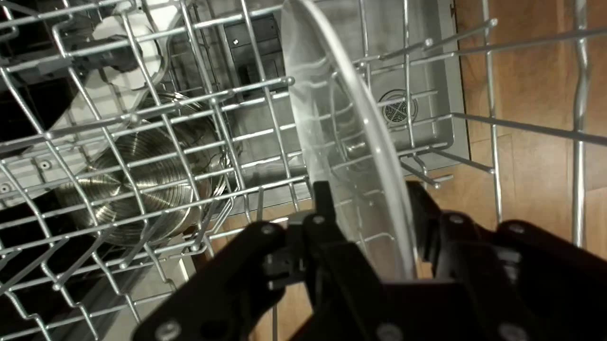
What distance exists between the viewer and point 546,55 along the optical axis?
885 mm

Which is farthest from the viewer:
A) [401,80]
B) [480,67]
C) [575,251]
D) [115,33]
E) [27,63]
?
[480,67]

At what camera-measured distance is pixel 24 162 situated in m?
0.302

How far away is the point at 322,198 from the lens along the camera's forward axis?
0.148 meters

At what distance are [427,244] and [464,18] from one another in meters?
0.885

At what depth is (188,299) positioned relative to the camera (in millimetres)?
87

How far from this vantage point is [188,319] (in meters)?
0.081

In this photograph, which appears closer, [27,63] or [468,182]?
[27,63]

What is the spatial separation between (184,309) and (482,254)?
0.082m

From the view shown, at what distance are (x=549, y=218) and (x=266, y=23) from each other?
957 millimetres

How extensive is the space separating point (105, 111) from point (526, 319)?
0.323 metres

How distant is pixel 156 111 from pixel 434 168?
599mm

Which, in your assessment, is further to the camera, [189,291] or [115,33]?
[115,33]

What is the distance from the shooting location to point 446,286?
9.6 centimetres

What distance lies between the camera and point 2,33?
258 mm

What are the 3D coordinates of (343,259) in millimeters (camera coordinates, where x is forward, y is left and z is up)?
(96, -11, -24)

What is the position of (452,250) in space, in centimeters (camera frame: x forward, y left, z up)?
(10.7, -4.5, -2.4)

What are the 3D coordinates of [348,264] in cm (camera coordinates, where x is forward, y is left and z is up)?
(9.4, -1.2, -2.5)

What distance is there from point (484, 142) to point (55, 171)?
94.8 cm

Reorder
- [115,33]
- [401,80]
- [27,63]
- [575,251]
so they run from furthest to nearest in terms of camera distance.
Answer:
1. [401,80]
2. [115,33]
3. [27,63]
4. [575,251]

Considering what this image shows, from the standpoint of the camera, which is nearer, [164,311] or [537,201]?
[164,311]

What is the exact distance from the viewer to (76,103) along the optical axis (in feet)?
0.967

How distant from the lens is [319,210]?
13.7 centimetres
